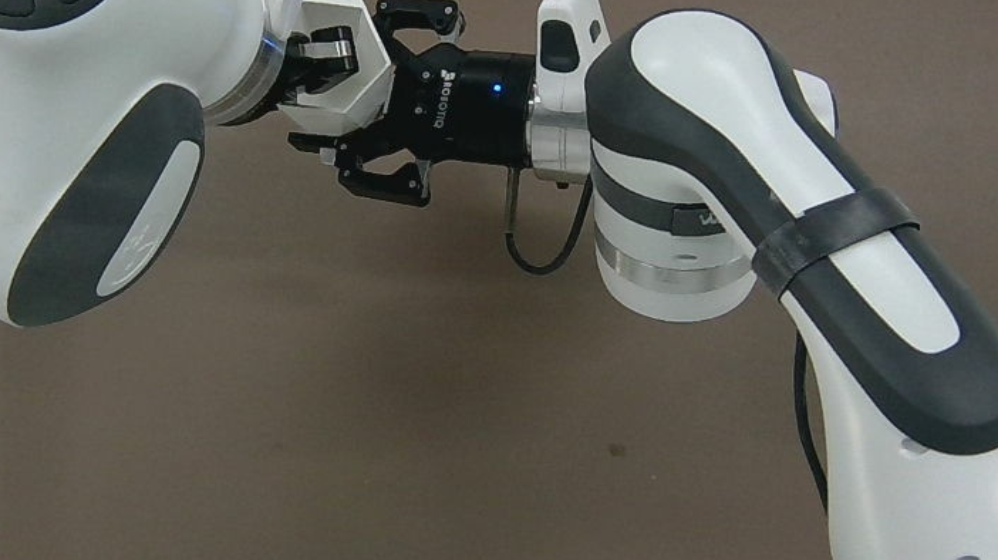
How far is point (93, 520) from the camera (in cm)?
82.9
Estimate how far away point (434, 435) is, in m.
0.840
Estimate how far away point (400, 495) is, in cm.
83.7
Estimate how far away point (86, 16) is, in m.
0.302
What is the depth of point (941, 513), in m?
0.364
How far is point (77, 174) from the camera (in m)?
0.337
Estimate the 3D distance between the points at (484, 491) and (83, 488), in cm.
34.5
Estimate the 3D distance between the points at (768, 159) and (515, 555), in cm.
51.1
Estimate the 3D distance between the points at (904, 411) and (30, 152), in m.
0.331
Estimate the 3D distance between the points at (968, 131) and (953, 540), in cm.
60.9
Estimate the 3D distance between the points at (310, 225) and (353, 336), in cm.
10.4
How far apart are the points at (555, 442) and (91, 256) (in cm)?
56.7
